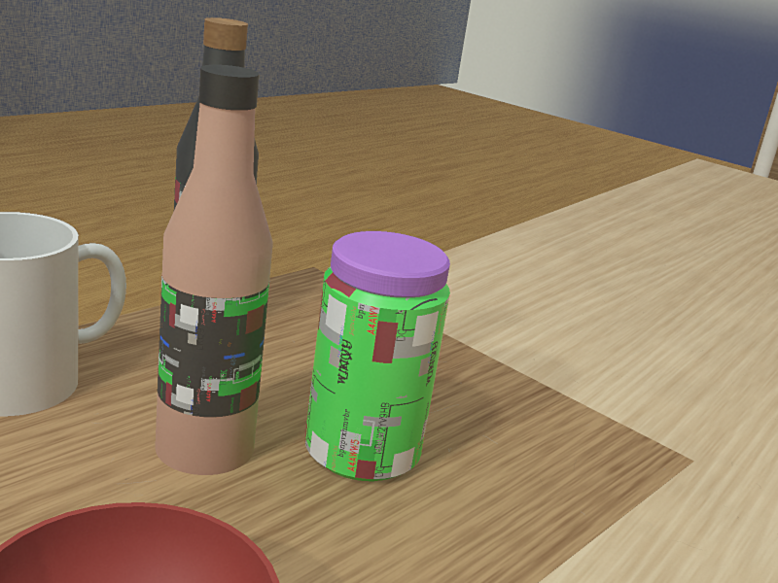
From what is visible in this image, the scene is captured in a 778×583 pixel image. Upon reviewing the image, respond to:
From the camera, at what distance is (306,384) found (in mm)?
640

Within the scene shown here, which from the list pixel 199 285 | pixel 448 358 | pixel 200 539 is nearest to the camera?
pixel 200 539

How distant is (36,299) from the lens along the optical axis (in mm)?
532

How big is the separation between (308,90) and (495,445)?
14.426 ft

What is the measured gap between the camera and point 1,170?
2966 mm

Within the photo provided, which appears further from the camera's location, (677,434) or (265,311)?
(677,434)

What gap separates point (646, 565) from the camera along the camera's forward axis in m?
0.506

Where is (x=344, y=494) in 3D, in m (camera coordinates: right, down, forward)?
(-0.026, 0.120, 0.527)

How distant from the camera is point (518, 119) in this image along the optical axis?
4973 millimetres

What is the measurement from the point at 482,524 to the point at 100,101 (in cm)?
373.3

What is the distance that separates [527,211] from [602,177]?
0.806 m

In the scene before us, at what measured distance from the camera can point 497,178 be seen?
374.4 cm

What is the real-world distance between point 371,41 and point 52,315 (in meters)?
4.716

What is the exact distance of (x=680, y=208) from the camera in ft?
4.006

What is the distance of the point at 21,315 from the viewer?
0.530 m

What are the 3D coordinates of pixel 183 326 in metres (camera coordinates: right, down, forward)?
(-0.113, 0.019, 0.489)

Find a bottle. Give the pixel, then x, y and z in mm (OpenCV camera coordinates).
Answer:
(215, 289), at (-93, -1, 478)

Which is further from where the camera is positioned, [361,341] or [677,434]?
[677,434]
